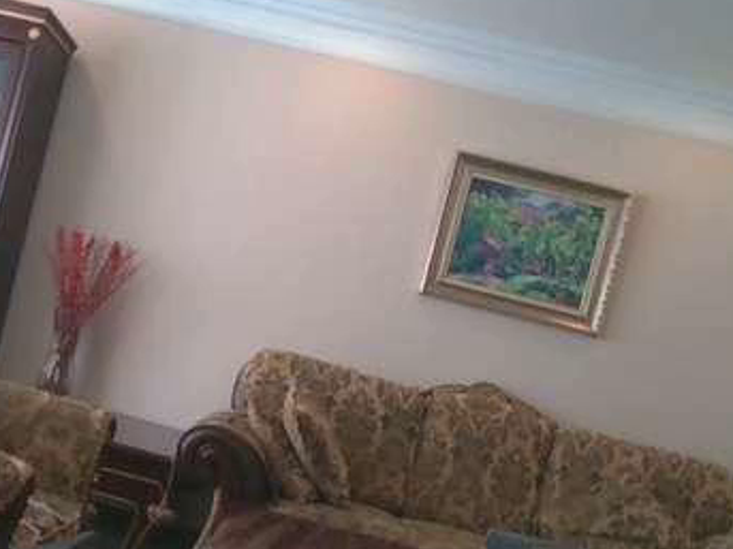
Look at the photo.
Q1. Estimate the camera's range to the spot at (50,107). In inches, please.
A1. 144.7 inches

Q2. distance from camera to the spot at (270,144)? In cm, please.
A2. 382.1 centimetres

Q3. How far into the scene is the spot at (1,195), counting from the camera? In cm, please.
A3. 334.9 centimetres

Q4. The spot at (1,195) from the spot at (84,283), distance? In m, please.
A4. 0.504 metres

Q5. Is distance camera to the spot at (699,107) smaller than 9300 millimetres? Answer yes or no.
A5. Yes

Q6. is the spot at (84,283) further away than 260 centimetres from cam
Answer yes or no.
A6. Yes

